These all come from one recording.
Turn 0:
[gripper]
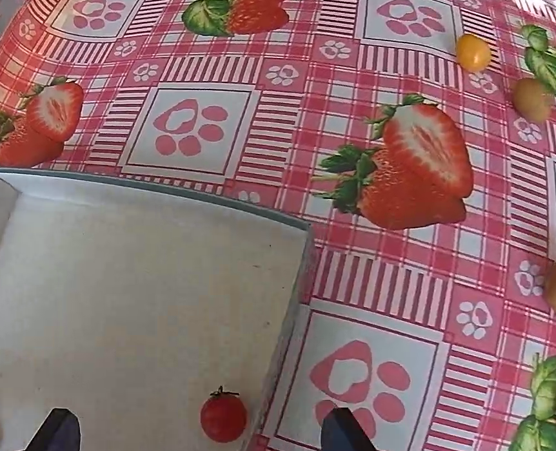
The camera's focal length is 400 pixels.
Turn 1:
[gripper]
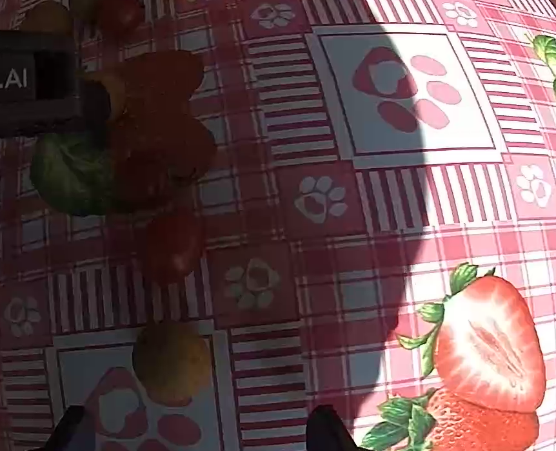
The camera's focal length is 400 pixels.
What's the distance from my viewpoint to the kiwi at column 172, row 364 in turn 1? roughly 112 millimetres
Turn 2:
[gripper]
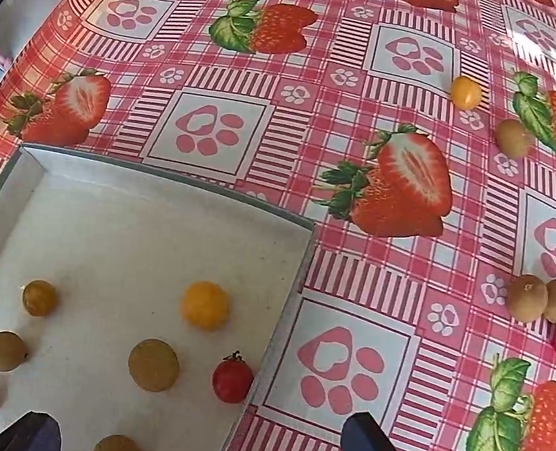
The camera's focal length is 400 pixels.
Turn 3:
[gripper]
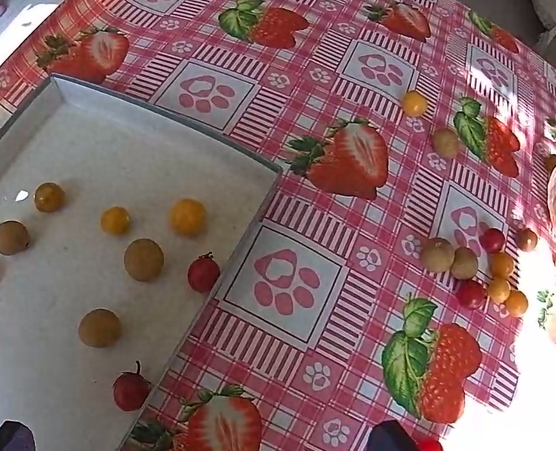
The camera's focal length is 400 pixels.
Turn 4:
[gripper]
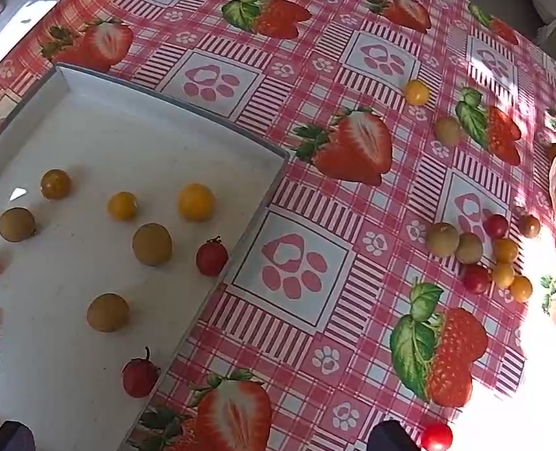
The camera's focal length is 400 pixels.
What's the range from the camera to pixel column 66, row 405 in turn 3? roughly 208 millimetres
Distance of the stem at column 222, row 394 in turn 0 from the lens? roughly 156 millimetres
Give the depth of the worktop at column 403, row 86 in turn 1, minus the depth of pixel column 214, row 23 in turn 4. -202 millimetres
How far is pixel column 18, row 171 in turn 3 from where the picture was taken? roughly 268 millimetres
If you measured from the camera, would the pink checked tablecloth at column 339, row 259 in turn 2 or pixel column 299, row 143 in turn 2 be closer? the pink checked tablecloth at column 339, row 259 in turn 2
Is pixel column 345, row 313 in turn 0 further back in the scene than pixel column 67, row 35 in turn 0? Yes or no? no
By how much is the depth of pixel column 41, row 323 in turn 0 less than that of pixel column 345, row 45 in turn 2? 99 millimetres
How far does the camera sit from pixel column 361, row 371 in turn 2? roughly 194 millimetres
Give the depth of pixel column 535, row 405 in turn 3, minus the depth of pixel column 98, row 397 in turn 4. 51 millimetres
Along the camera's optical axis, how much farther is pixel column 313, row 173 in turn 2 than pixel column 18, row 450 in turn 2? roughly 178 millimetres
